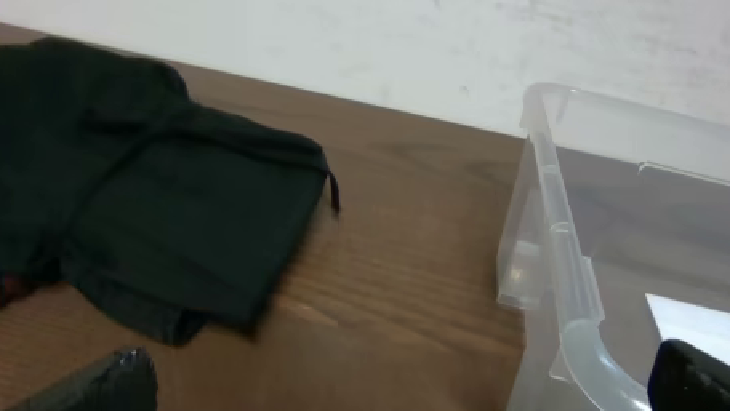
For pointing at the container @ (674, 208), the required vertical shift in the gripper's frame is down.
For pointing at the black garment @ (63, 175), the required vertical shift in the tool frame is down.
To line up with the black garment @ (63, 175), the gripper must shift left.
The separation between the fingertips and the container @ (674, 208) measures 368 millimeters.
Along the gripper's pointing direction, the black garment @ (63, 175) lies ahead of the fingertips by 194 millimeters.
